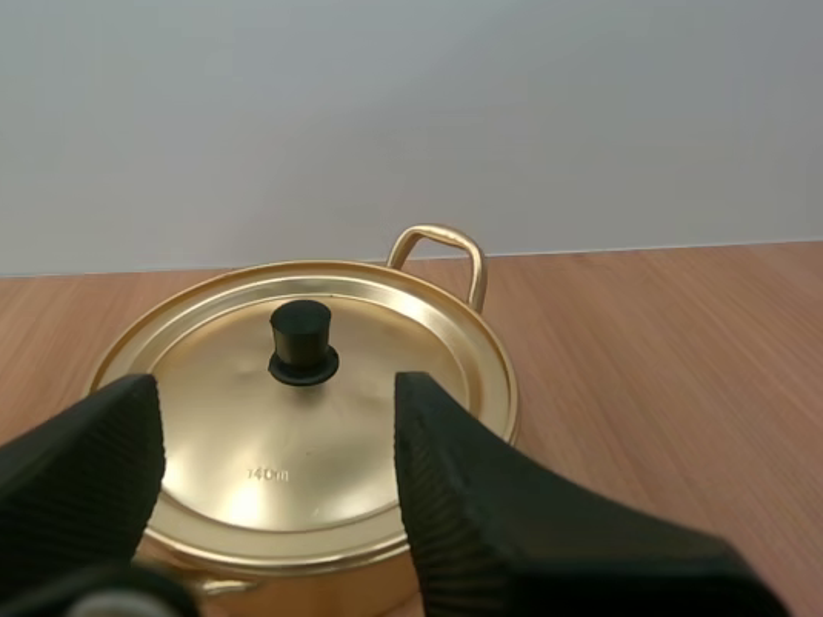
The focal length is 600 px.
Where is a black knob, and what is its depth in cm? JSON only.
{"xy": [305, 359], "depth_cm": 22.3}
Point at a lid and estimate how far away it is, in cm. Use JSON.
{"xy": [274, 362], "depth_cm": 23.1}
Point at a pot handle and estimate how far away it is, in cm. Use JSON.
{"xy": [439, 233], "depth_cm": 28.8}
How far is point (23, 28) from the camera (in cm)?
35.8
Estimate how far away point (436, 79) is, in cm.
38.4
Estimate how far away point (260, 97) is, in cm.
38.5
